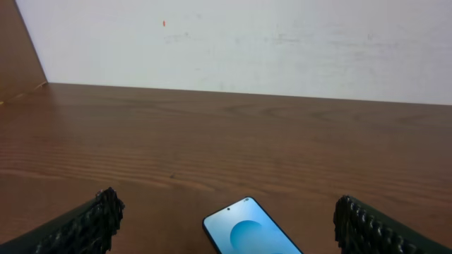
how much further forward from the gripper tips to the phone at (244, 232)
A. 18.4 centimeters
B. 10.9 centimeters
B
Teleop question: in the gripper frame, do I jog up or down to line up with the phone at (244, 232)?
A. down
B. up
A
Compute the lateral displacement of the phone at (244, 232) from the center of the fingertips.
Right by 1.9 centimeters
